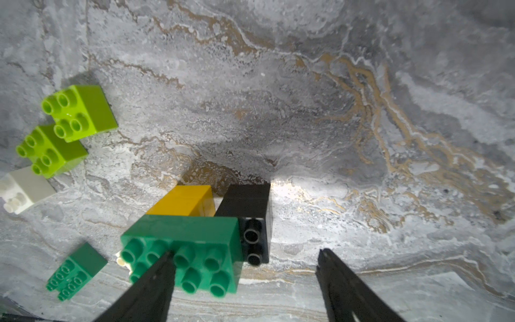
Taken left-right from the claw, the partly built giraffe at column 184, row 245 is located 3 cm left.
